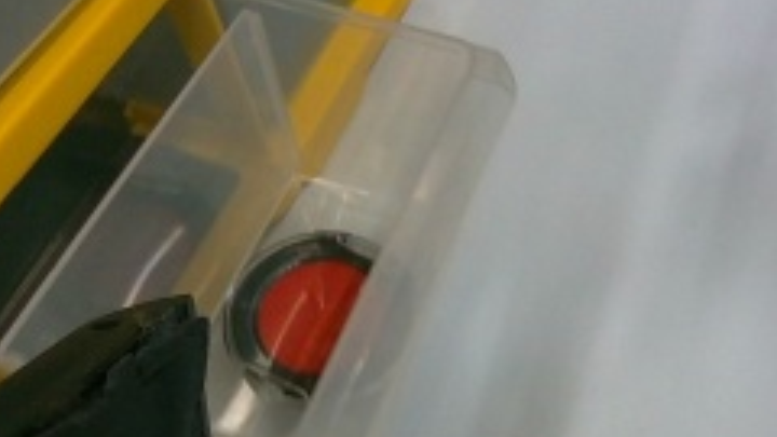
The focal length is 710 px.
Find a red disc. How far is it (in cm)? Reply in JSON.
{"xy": [312, 296], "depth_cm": 22.9}
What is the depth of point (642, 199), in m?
0.290
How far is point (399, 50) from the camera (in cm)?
19.6
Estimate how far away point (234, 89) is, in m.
0.203
